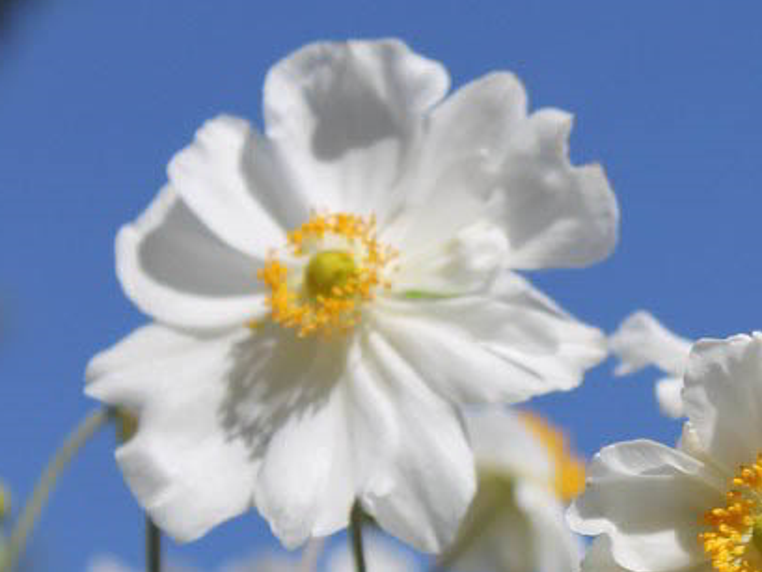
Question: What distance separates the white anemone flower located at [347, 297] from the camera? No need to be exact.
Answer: 53 centimeters

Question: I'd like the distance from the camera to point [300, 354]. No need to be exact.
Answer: 54 centimeters

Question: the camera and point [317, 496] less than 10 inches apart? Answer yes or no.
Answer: no

